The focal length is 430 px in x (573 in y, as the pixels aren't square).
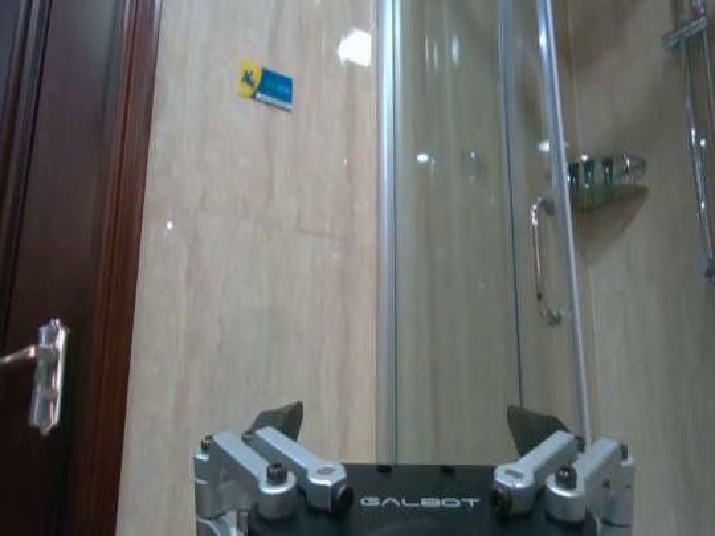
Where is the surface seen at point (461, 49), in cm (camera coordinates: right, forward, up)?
(23.1, 94.3, 36.2)

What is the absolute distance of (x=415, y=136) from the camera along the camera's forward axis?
3.474ft

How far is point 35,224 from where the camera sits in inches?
32.49

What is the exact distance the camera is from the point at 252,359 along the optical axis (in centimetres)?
87.4

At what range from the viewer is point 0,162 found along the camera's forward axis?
0.82 metres

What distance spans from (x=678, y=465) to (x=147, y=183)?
1434 mm

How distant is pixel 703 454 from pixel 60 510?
4.872 ft

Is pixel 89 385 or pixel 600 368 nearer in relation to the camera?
pixel 89 385

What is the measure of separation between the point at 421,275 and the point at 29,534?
793 mm

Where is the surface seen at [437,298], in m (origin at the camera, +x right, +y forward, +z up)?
(0.169, 0.899, -0.047)

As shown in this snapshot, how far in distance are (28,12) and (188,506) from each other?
76.4cm

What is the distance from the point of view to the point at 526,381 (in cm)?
66.7

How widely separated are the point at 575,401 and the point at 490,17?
0.58 metres

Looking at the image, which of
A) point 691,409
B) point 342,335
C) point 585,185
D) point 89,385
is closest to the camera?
point 89,385

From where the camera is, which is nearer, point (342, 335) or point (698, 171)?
point (342, 335)

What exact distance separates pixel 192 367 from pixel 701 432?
1.29 m

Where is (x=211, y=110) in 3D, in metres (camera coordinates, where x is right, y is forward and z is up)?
(-0.301, 0.915, 0.245)

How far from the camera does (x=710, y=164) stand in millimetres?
1133

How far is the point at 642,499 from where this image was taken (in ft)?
3.89

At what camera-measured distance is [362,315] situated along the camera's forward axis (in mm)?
1000

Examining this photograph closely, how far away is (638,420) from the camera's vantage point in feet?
4.10

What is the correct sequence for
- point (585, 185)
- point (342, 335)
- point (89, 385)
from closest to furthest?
point (89, 385), point (342, 335), point (585, 185)
